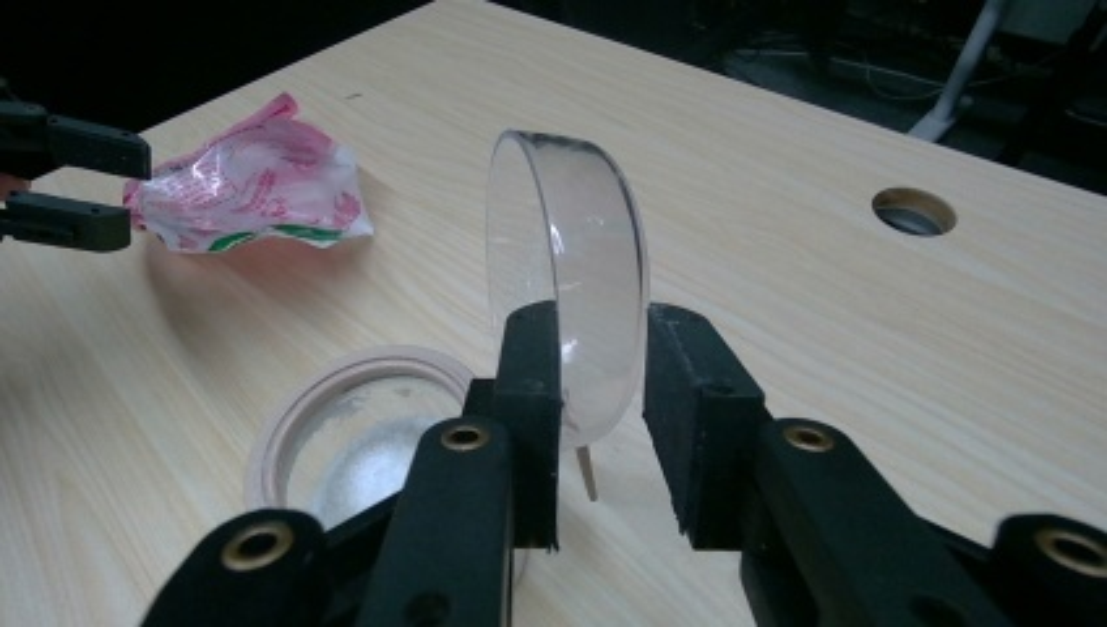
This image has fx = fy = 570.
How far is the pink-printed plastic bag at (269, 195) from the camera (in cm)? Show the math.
Actual span ≈ 12.8 cm
Endpoints: (174, 250), (346, 152)
Apparent span = √((346 − 174)² + (250 − 152)²) = 198 px
Depth = focal length × actual span ÷ apparent span = 570 × 12.8 ÷ 198 = 36.8 cm
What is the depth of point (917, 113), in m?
1.52
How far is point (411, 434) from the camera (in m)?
0.20
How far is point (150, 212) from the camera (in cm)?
34.3
